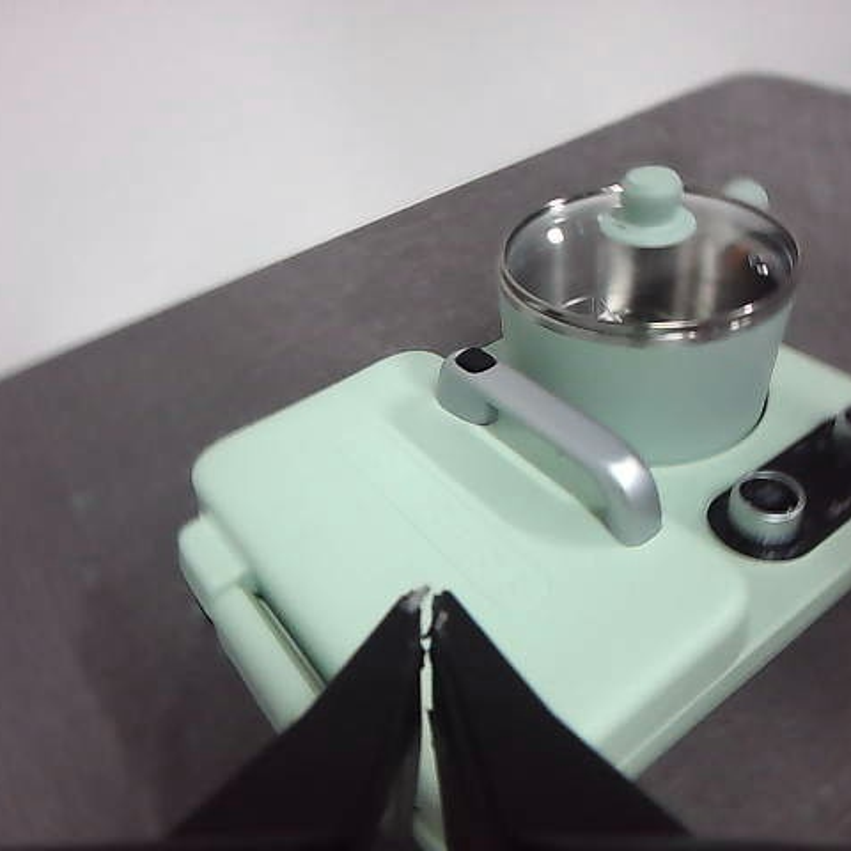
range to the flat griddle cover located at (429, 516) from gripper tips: 26.6 cm
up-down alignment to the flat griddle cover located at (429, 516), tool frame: 10.6 cm down
